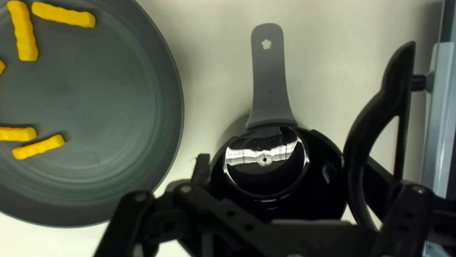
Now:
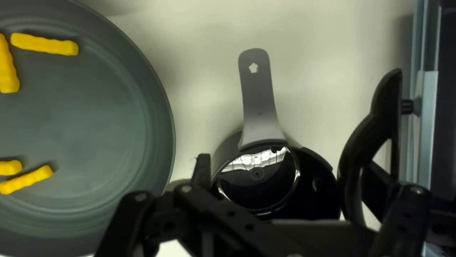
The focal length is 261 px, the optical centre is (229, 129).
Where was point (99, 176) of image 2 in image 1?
[108, 150]
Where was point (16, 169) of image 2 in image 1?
[30, 136]
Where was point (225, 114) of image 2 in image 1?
[236, 96]
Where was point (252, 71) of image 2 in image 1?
[265, 47]
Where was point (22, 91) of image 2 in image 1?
[40, 60]
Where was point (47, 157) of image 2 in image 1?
[59, 127]
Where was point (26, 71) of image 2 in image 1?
[44, 41]
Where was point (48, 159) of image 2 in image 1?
[61, 129]
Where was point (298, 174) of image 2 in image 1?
[307, 160]
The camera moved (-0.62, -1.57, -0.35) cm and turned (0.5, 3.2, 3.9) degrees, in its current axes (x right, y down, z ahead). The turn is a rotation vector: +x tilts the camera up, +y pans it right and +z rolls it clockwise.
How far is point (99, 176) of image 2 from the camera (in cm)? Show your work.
Same point in image 1: (108, 150)
Lens distortion: small
Corrected for the turn = (108, 150) rotated by (-0.5, -3.2, -3.9) degrees = (92, 162)
Disparity in y = 162 − 176 = -14 px
Pixels from centre = 162 − 129 = 33 px
Depth = (focal length × move down − pixels from centre × move ahead) / disparity = (261 × (-1.57) − 33 × (-0.35)) / (-14) = (-409.77 − (-11.55)) / (-14) = -398.22 / (-14) = 28.4 cm
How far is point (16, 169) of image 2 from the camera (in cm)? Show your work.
Same point in image 1: (30, 136)
Lens distortion: small
Corrected for the turn = (30, 136) rotated by (-0.5, -3.2, -3.9) degrees = (7, 153)
Disparity in y = 153 − 169 = -16 px
Pixels from centre = 153 − 129 = 24 px
Depth = (focal length × move down − pixels from centre × move ahead) / disparity = (261 × (-1.57) − 24 × (-0.35)) / (-16) = (-409.77 − (-8.4)) / (-16) = -401.37 / (-16) = 25.1 cm
